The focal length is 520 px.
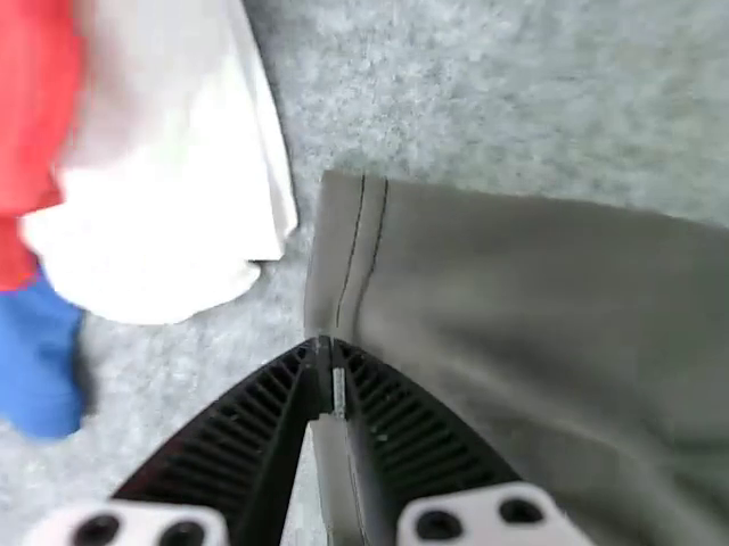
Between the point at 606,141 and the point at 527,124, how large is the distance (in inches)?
0.93

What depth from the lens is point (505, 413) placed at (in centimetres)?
15.5

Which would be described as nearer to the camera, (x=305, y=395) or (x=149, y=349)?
(x=305, y=395)

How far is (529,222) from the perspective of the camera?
150 mm

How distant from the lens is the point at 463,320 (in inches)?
5.99

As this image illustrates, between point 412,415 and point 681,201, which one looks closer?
point 412,415

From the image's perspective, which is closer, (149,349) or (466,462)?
(466,462)

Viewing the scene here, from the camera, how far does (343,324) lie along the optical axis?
157 mm

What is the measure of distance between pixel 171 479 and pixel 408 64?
11.4cm

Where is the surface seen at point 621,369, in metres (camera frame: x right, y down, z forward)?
(0.078, 0.030, 0.151)

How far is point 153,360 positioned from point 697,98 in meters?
0.185

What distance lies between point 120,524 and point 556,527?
0.060m

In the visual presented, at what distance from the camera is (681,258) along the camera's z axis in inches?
5.80

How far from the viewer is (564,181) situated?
0.500 ft

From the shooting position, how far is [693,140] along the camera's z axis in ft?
0.486

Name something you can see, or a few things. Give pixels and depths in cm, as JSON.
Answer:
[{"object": "olive shirt", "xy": [548, 317], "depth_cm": 15.2}]

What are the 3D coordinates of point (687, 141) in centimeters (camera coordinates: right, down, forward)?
(9.6, -3.6, 14.8)

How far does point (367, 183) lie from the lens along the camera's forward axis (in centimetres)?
15.0
